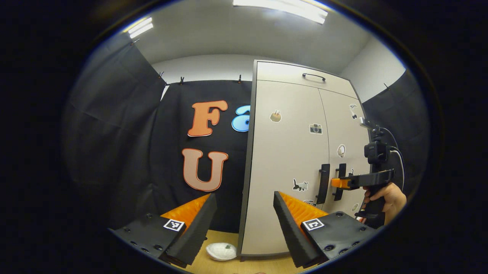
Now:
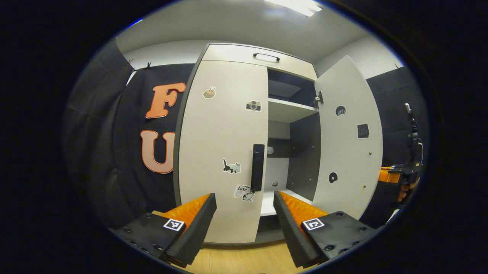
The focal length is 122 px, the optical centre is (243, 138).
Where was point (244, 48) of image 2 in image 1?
[292, 67]
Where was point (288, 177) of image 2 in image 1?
hidden
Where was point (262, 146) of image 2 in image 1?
[328, 165]
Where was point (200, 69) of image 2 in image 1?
[259, 90]
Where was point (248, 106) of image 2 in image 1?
[311, 129]
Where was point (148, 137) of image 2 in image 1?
[191, 156]
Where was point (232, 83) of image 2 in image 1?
[294, 106]
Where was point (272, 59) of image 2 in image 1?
[319, 80]
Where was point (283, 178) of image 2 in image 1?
hidden
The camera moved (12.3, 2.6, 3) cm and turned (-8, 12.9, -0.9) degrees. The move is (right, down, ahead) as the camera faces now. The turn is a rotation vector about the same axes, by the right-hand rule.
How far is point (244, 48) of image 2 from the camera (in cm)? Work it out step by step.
In image 1: (292, 67)
Lens distortion: too large to triangulate
Estimated depth: about 39.5 cm
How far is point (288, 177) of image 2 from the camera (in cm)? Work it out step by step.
In image 1: hidden, so can't triangulate
Estimated depth: about 64.2 cm
